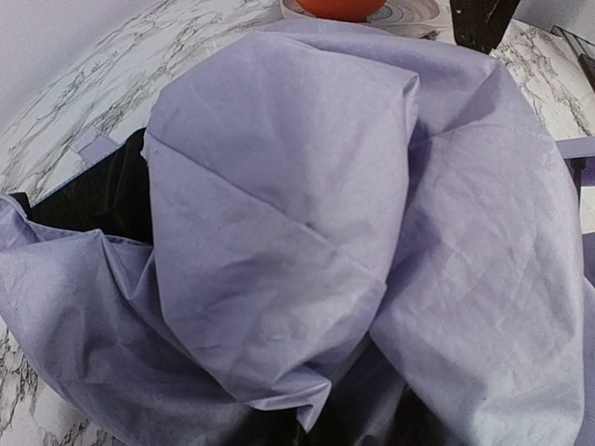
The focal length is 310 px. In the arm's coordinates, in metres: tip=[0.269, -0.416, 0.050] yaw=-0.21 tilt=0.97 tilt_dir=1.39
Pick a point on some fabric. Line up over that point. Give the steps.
Fabric: pixel (358, 183)
Spot straight below the gripper: (306, 392)
Offset right in the image: about 0.013 m
Offset up in the image: about 0.032 m
Image right, in the arm's axes = (cos(yaw), sin(yaw)) = (cos(-0.21), sin(-0.21)) = (0.978, -0.208)
Image up, in the arm's axes = (-sin(yaw), cos(yaw)) = (0.208, 0.978)
Move = offset right * image right + offset up * image up = 0.013 * (0.978, -0.208) + 0.032 * (0.208, 0.978) = (0.019, 0.029) m
Goal = tip + move = (0.269, -0.416) + (0.019, 0.029) = (0.288, -0.387) m
Distance to move = sqrt(0.019^2 + 0.029^2) = 0.035 m
Lined up to begin with (within 0.02 m)? 0.035 >= 0.02, so no
